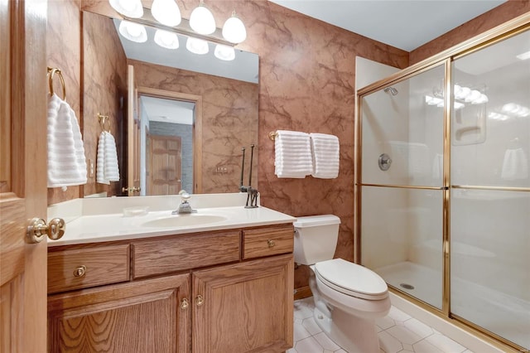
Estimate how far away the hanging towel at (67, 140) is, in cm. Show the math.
Edge pixels: (54, 93), (54, 187)
True size ~ 37.3 cm
Apparent size = 187 - 93 = 94 px
Focal length ~ 220 px
Distance from the camera = focal length * true size / apparent size = 220 * 37.3 / 94 = 87.3 cm
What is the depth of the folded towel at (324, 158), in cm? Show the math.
Edge pixels: (324, 133), (324, 178)
True size ~ 36.5 cm
Apparent size = 178 - 133 = 45 px
Distance from the camera = focal length * true size / apparent size = 220 * 36.5 / 45 = 178.4 cm
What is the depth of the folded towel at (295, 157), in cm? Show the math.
Edge pixels: (292, 130), (292, 178)
True size ~ 35.7 cm
Apparent size = 178 - 130 = 48 px
Distance from the camera = focal length * true size / apparent size = 220 * 35.7 / 48 = 163.6 cm
